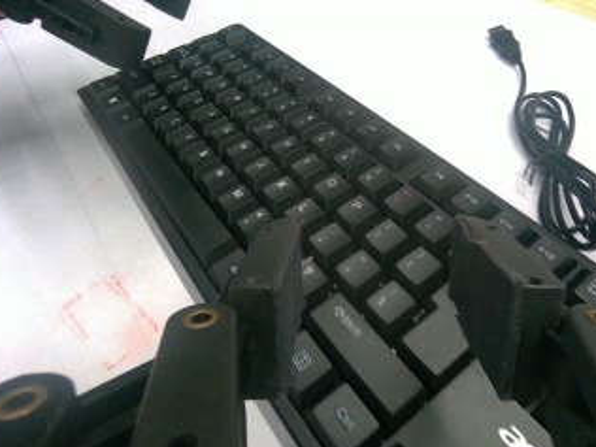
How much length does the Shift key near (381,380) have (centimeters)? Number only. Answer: 4.7
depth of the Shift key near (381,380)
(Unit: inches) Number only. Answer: 5.3
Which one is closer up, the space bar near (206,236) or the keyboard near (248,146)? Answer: space bar
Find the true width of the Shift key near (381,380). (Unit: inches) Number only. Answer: 0.7
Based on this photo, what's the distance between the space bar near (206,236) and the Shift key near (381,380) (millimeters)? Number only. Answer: 97
